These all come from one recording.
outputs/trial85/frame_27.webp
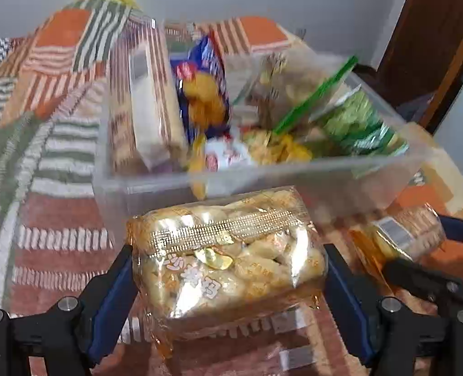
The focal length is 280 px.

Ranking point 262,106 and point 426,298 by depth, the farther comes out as point 262,106.
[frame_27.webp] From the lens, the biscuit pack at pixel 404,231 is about 15.6 cm away.
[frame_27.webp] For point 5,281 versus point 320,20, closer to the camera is point 5,281.
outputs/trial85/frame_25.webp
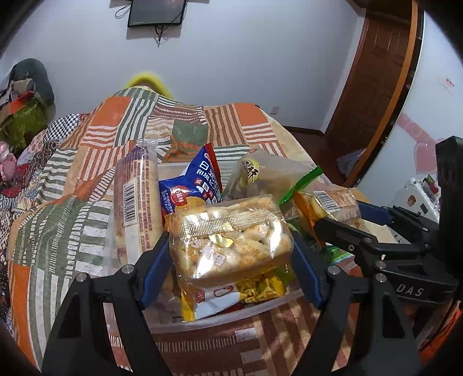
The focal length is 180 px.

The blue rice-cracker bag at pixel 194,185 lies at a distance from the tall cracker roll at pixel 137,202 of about 5.4 cm.
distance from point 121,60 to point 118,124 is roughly 98.8 cm
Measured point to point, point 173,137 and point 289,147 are 34.8 cm apart.
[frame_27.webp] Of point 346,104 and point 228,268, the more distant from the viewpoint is point 346,104.
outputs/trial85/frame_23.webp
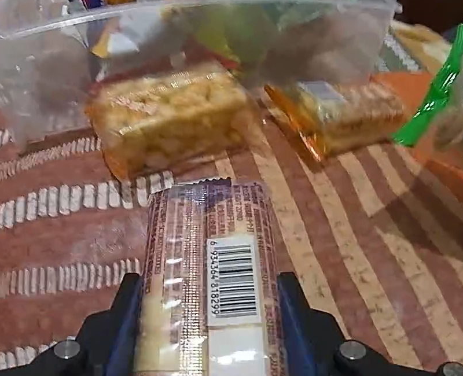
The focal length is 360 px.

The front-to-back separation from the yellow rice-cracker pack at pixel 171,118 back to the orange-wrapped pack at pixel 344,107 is 2.7 cm.
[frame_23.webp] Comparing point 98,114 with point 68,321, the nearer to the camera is point 68,321.
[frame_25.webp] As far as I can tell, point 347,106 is 162.3 cm from the camera.
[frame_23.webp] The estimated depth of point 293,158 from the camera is 18.4 cm.
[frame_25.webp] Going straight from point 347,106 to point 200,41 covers 173.2 cm.
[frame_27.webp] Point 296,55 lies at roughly 19.0 cm from the camera.
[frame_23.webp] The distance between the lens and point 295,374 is 7.9 cm.
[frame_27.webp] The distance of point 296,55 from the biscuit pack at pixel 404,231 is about 14.8 cm.
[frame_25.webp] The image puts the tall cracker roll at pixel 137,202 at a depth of 10.1 cm.
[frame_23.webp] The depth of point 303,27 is 19.2 cm.
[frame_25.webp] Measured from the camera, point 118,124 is 45.5 cm away.
